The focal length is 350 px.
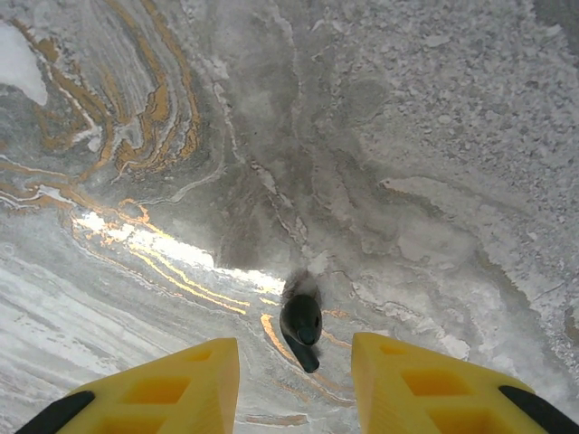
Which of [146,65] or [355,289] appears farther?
[355,289]

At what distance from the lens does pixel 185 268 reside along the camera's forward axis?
116 mm

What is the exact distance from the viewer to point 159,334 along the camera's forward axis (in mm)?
126

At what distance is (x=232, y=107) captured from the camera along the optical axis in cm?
9.8

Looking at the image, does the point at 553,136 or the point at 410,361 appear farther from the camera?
the point at 553,136

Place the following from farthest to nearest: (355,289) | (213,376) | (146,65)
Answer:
1. (355,289)
2. (146,65)
3. (213,376)

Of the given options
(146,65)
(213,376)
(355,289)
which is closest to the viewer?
(213,376)

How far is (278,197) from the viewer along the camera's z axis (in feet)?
0.352

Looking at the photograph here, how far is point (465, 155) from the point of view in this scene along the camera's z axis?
10.2 centimetres

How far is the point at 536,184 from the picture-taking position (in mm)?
104

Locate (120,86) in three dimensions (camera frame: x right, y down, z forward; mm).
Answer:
(-47, -36, 97)

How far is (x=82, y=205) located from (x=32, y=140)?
23mm

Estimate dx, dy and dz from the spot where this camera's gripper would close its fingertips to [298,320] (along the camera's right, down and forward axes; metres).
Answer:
(0.001, -0.004, 0.015)

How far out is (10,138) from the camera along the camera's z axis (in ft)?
0.335

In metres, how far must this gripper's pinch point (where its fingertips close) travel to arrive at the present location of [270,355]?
0.038

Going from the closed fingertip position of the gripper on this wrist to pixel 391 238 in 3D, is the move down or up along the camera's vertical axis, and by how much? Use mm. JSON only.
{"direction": "up", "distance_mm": 29}

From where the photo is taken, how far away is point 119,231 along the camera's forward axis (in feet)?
0.367

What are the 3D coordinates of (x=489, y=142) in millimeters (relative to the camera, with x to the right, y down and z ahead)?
(57, -21, 100)

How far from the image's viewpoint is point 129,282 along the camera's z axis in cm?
11.9

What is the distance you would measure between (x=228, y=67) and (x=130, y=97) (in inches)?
1.13

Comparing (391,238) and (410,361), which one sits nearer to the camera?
(410,361)

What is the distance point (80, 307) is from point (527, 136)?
0.153 m

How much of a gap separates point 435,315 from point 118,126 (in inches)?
4.63

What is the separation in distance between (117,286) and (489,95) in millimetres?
129

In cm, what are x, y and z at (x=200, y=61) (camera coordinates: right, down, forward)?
(-2.4, -4.2, 9.4)

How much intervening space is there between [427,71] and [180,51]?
6.6cm

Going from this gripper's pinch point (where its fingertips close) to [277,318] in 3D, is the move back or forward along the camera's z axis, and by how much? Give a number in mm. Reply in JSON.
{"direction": "forward", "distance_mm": 29}
